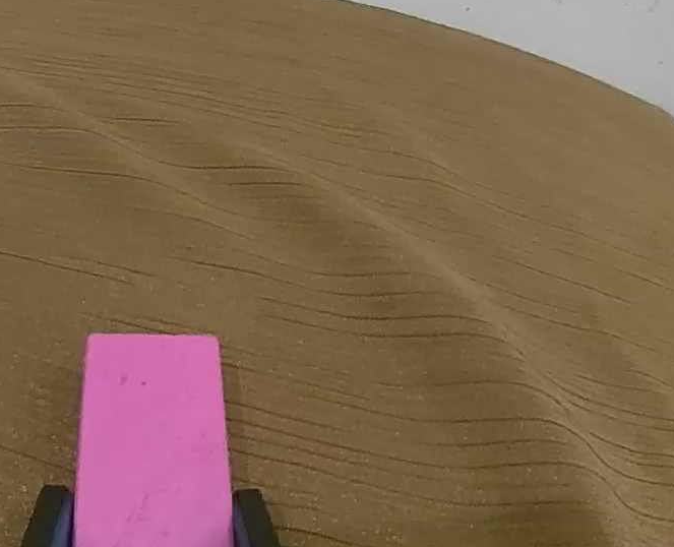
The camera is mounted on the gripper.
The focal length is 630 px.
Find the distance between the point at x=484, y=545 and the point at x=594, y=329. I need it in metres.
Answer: 0.094 meters
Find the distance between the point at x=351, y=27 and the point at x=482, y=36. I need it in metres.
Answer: 0.100 meters
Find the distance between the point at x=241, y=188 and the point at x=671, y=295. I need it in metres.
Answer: 0.174 meters
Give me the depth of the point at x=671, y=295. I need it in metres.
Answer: 0.228 meters
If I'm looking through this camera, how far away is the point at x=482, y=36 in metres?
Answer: 0.380 meters
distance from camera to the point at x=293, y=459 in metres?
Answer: 0.142 meters
